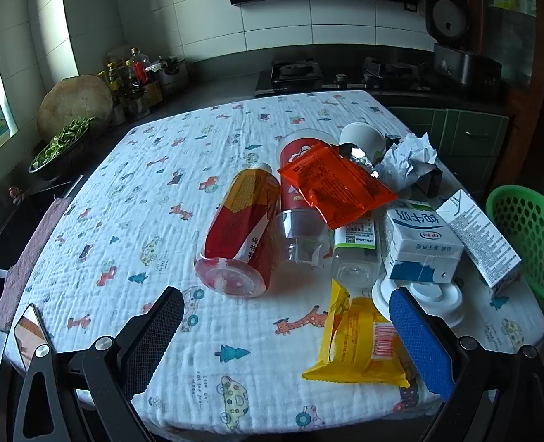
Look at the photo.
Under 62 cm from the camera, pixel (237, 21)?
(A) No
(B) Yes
(A)
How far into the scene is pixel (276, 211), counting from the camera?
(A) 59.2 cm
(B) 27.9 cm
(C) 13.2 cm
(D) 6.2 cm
(B)
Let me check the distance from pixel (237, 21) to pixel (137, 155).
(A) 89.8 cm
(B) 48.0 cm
(A)
